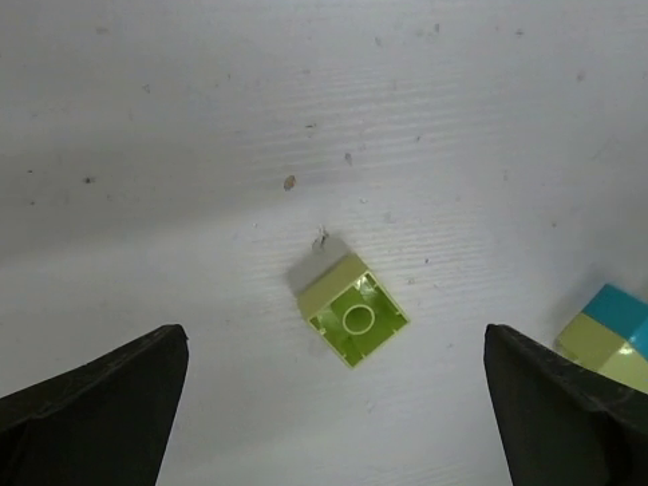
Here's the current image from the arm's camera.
The straight-line distance between the single lime green brick @ (x=356, y=308) and the surface at (x=259, y=56) is 9.9cm.
The surface at (x=446, y=450) lies at a distance from the surface at (x=209, y=201) of about 17.6cm.
The estimated depth of the single lime green brick @ (x=356, y=308) from the camera is 20.7cm.
The depth of the surface at (x=446, y=450) is 26.4cm.
Comparing how far the surface at (x=209, y=201) and the surface at (x=496, y=442) are from the camera, the farther is the surface at (x=496, y=442).
Along the camera's viewing axis, the surface at (x=382, y=217) is 21.7cm out.
The distance of the surface at (x=382, y=217) from the surface at (x=238, y=438) is about 11.8cm.
The distance from the camera to the surface at (x=469, y=454) is 26.8cm.
